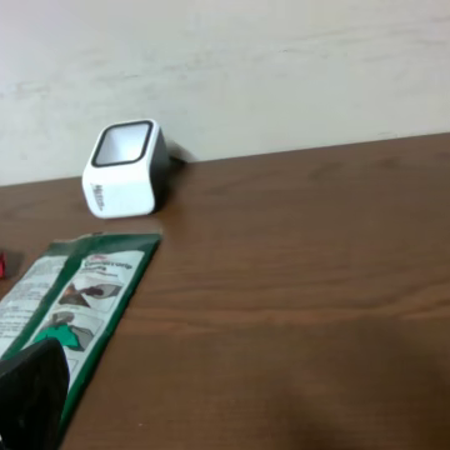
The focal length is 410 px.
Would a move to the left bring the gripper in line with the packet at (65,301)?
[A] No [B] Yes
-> B
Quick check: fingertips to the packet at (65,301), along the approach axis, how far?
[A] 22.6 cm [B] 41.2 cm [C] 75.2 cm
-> A
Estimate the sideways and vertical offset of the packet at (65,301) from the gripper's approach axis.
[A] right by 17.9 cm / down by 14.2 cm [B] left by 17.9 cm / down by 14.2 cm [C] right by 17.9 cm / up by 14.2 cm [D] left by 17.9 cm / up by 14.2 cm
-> B
